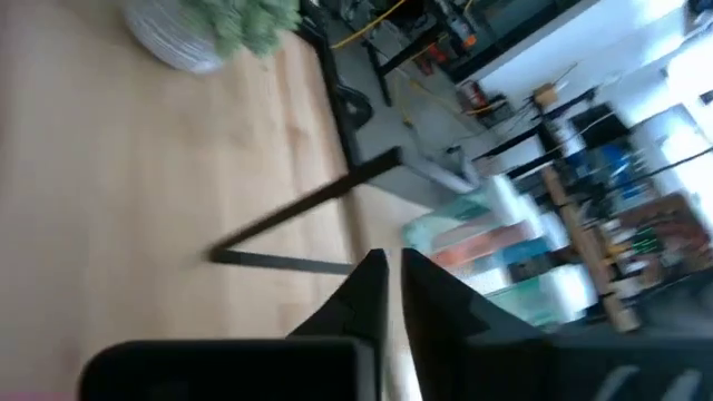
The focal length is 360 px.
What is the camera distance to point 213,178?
308 millimetres

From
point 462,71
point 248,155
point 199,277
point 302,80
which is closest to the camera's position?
point 199,277

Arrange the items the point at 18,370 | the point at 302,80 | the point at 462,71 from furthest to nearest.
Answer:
1. the point at 462,71
2. the point at 302,80
3. the point at 18,370

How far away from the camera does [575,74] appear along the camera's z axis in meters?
4.597

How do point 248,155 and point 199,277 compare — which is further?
point 248,155

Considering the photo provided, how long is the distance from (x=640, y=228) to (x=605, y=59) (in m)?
2.199

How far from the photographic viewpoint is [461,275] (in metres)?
0.250

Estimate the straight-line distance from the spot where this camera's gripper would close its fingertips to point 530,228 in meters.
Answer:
0.131

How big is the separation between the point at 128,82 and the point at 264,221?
0.566 feet

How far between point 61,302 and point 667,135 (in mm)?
5060

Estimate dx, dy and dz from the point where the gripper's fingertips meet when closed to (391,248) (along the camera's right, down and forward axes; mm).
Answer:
(4, 7, 86)

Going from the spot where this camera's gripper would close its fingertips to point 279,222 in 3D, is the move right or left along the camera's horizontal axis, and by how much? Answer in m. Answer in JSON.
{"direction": "left", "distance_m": 0.063}

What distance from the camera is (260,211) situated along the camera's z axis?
33.4 centimetres

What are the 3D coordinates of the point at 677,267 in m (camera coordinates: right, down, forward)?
(2.708, 0.578, 3.095)

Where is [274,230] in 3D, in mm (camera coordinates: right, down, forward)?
(-83, 27, 337)

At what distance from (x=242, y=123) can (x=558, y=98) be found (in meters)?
3.632

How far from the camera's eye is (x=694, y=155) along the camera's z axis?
11.884 feet

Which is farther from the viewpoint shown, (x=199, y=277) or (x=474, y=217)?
(x=199, y=277)

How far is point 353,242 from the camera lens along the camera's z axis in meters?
0.184

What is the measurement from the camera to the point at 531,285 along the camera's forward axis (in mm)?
197

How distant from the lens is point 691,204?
3.328 metres

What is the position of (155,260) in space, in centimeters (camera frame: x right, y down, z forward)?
(-14.0, 4.0, 24.1)

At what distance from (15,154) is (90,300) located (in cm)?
9.5

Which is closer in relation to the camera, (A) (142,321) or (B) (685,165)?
(A) (142,321)

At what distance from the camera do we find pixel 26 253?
0.191 metres

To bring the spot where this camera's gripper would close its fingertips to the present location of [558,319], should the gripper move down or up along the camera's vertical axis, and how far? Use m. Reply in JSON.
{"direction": "down", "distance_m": 0.044}

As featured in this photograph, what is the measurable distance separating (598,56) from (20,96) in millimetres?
5486
